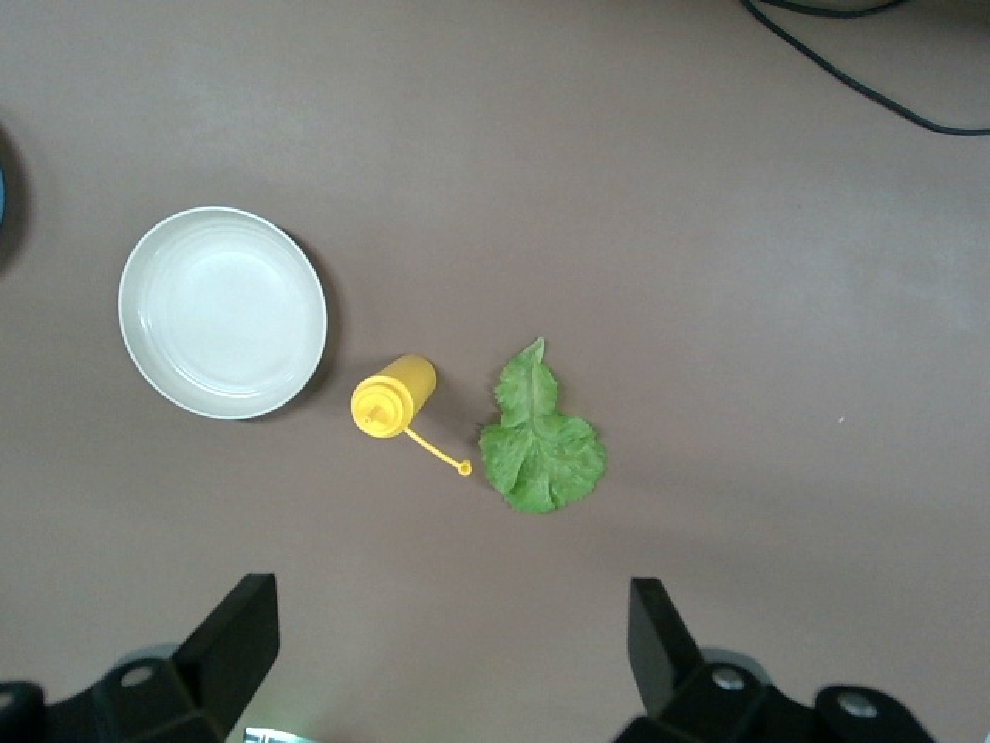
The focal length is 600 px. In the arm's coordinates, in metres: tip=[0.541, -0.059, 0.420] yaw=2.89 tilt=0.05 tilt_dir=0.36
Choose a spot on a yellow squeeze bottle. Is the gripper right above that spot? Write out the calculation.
Yellow squeeze bottle: at (387, 401)
Spot straight below the gripper: (500, 374)
Error right in the picture: about -0.078 m
Error up in the picture: about 0.002 m
Picture right, in the arm's axes = (cos(yaw), sin(yaw)) = (cos(2.89), sin(2.89)) = (-0.969, 0.249)
Picture up, in the arm's axes = (-sin(yaw), cos(yaw)) = (-0.249, -0.969)
Move = error right * picture right + error up * picture up = -0.078 * (-0.969, 0.249) + 0.002 * (-0.249, -0.969) = (0.075, -0.021) m
Goal = tip + move = (0.541, -0.059) + (0.075, -0.021) = (0.616, -0.080) m
Length of the move = sqrt(0.075^2 + (-0.021)^2) = 0.078 m
Lined up (within 0.02 m)? 0.078 >= 0.02, so no
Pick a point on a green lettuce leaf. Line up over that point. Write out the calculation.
Green lettuce leaf: at (545, 457)
Spot straight below the gripper: (500, 374)
Error right in the picture: about 0.042 m
Error up in the picture: about -0.081 m
Picture right, in the arm's axes = (cos(yaw), sin(yaw)) = (cos(2.89), sin(2.89)) = (-0.969, 0.249)
Picture up, in the arm's axes = (-sin(yaw), cos(yaw)) = (-0.249, -0.969)
Move = error right * picture right + error up * picture up = 0.042 * (-0.969, 0.249) + (-0.081) * (-0.249, -0.969) = (-0.021, 0.089) m
Goal = tip + move = (0.541, -0.059) + (-0.021, 0.089) = (0.520, 0.030) m
Length of the move = sqrt((-0.021)^2 + 0.089^2) = 0.091 m
Lined up before the move (within 0.02 m)? 0.091 >= 0.02, so no
